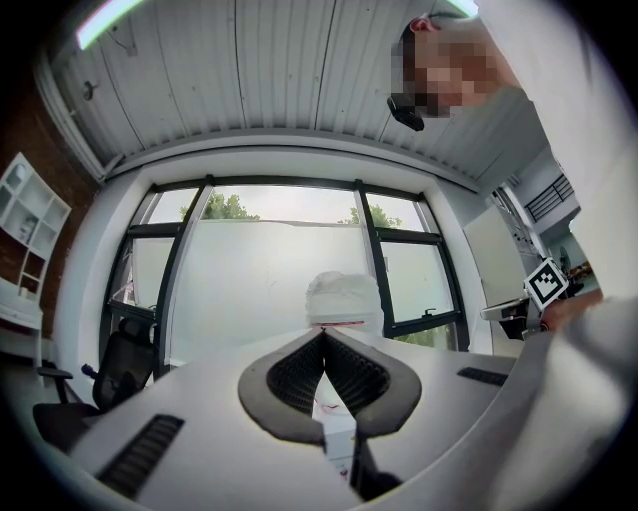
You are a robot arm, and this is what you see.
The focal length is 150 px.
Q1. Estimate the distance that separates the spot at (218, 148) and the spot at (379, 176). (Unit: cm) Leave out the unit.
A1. 174.5

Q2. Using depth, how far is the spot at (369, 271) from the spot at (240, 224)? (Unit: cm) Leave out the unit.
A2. 118.5

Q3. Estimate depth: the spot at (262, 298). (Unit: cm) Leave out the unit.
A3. 101.8

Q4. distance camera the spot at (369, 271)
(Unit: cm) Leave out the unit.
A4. 120.6

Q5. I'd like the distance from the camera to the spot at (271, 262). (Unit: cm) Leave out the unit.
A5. 113.8

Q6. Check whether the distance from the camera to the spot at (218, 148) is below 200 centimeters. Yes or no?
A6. yes

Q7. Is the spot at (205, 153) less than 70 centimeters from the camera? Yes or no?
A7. no

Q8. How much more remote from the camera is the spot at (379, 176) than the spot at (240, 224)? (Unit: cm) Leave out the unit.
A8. 28.0

